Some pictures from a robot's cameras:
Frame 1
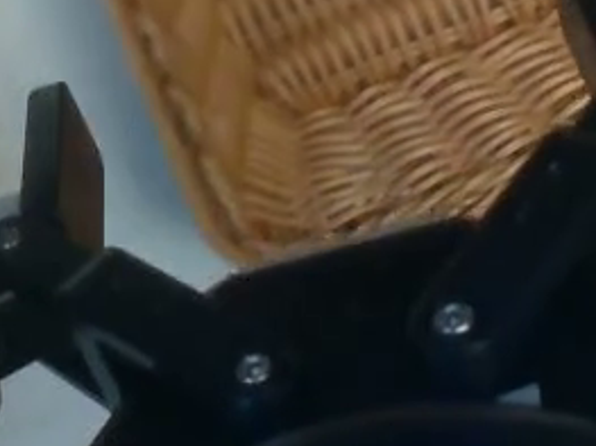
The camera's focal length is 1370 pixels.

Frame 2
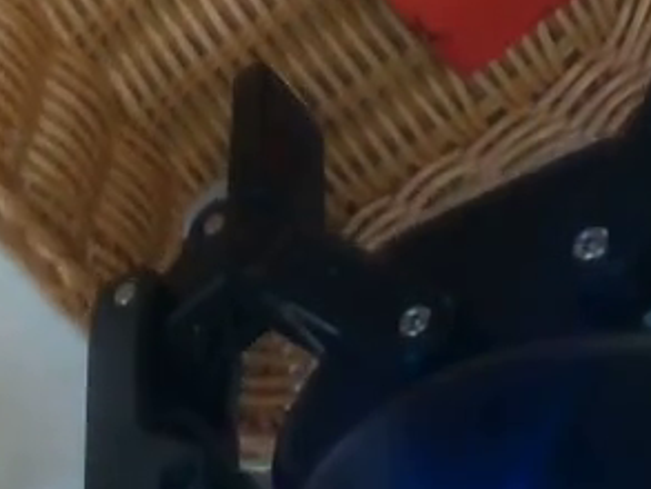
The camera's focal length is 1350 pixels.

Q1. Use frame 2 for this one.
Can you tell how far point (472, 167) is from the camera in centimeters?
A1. 36.1 cm

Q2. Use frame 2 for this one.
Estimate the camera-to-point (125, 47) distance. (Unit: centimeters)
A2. 34.4 cm

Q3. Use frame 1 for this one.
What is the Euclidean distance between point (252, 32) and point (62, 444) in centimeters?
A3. 17.8 cm

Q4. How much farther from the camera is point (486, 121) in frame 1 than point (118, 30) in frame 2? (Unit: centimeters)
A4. 8.5 cm

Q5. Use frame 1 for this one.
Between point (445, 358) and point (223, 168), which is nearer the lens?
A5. point (445, 358)

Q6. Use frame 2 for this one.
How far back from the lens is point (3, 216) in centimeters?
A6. 30.9 cm

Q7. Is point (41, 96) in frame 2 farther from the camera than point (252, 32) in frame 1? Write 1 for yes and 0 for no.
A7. 0

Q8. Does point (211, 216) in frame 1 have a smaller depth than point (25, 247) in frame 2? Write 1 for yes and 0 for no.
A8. 0

